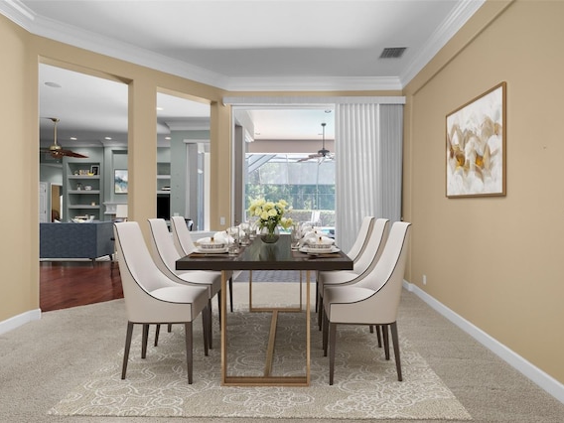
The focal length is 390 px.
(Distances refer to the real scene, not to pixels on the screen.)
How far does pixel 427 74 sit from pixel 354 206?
1.86 m

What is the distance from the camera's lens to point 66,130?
8869 mm

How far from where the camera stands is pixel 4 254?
329 cm

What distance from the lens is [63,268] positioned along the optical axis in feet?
21.0

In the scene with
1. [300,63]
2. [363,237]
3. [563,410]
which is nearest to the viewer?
[563,410]

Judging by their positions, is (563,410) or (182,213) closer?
(563,410)

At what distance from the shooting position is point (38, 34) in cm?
364

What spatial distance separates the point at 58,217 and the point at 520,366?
1250 centimetres

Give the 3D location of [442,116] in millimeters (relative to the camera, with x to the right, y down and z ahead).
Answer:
(1573, -931, 3836)

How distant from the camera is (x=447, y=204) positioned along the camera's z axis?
12.1 ft

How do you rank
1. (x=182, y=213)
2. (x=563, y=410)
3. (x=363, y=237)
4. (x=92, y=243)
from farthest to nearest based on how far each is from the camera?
1. (x=182, y=213)
2. (x=92, y=243)
3. (x=363, y=237)
4. (x=563, y=410)

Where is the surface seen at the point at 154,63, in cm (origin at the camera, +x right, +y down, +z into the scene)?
(-148, -172, 454)

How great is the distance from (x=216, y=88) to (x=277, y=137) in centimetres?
483

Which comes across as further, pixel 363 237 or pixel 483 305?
pixel 363 237

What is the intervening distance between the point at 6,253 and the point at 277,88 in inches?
142

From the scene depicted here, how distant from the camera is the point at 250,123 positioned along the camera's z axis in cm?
781

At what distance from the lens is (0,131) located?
324cm

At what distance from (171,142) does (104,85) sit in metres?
2.49

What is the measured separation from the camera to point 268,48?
423 centimetres

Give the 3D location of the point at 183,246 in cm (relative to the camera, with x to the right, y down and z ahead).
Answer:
(-92, 33, 367)

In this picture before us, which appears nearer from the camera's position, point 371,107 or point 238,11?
point 238,11

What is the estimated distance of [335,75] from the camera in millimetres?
5098

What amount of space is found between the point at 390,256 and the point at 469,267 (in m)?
1.11
